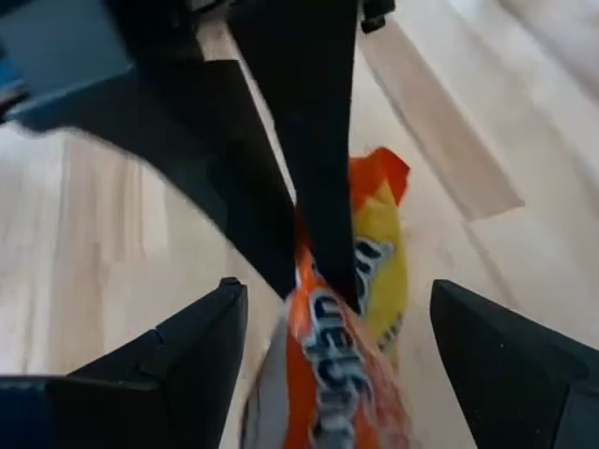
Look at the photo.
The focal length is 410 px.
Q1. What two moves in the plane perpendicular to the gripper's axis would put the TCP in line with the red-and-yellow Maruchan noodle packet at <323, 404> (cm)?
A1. You'd go 0.7 centimeters to the left and 0.6 centimeters down.

